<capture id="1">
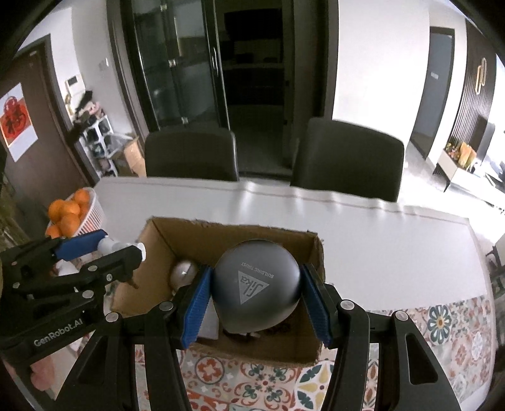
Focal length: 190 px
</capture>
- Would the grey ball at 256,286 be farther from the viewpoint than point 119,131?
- no
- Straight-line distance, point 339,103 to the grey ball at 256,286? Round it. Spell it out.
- one hundred twenty-four centimetres
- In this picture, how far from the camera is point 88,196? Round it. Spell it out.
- forty-seven centimetres
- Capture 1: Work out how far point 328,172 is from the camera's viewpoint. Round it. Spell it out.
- sixty-one centimetres
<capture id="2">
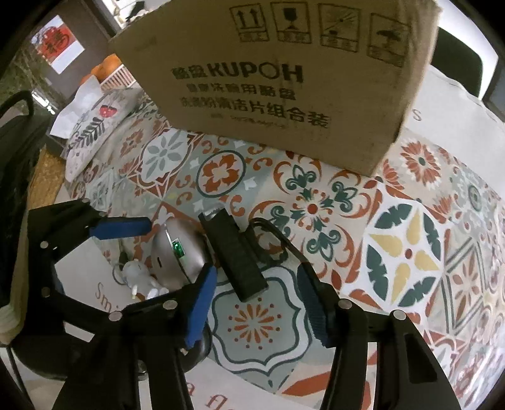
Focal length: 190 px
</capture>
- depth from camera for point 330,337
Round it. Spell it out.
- six centimetres
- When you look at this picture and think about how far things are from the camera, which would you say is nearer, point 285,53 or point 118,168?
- point 285,53
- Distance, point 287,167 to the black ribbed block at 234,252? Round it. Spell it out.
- nine centimetres
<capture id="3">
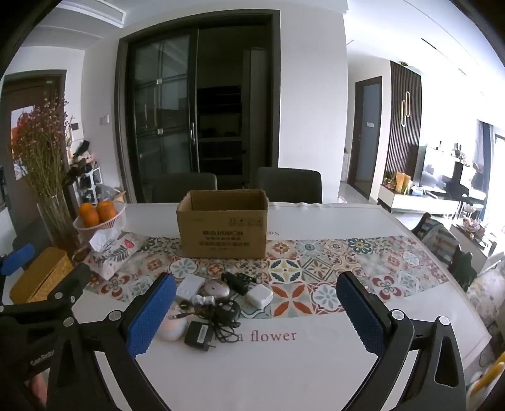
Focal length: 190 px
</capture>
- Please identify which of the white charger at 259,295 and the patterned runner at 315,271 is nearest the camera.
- the white charger
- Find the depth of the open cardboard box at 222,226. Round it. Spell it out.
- forty-eight centimetres
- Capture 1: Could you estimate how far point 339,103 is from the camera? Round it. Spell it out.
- ninety-six centimetres
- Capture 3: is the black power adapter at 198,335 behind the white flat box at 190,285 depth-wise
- no
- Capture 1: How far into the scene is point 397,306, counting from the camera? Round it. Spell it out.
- twenty-seven centimetres
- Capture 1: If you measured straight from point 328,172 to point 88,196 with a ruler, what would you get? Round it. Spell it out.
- eighty-two centimetres
